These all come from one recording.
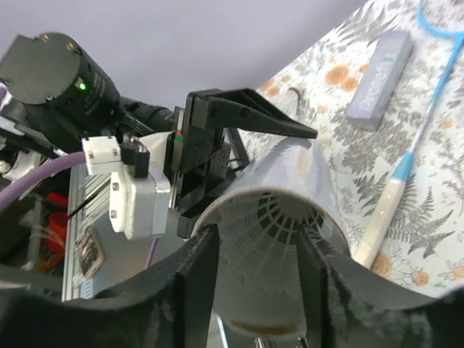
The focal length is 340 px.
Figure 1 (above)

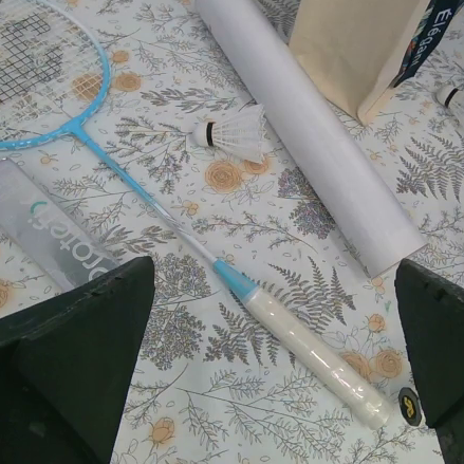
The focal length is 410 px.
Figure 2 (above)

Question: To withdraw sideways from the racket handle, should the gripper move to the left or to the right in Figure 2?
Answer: left

